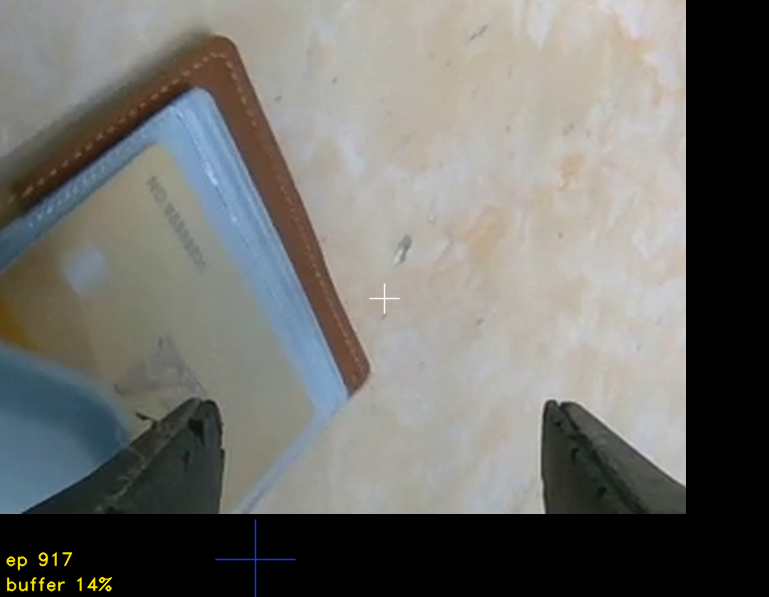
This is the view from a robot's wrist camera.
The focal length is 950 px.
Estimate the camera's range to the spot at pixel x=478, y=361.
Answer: 30.5 cm
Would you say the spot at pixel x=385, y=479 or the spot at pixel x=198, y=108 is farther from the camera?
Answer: the spot at pixel x=385, y=479
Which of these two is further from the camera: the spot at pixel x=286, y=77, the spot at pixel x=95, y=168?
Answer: the spot at pixel x=286, y=77
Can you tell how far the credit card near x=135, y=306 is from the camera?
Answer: 20.2 cm
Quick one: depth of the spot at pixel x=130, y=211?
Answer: 19.7 cm
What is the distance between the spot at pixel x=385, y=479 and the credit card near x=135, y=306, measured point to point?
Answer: 11.4 cm
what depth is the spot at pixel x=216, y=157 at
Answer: 21.0 cm
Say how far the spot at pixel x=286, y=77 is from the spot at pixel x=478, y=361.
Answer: 12.5 cm
